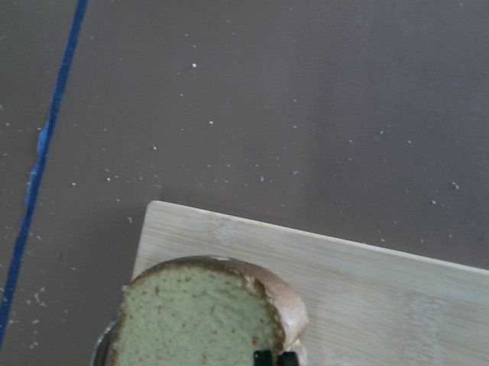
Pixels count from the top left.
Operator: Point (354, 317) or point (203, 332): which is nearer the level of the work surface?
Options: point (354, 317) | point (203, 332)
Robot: point (354, 317)
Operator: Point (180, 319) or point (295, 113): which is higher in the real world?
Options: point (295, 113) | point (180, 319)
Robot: point (180, 319)
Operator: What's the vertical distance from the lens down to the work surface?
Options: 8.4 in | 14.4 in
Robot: 8.4 in
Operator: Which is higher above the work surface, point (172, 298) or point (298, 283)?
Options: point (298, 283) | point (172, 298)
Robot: point (172, 298)
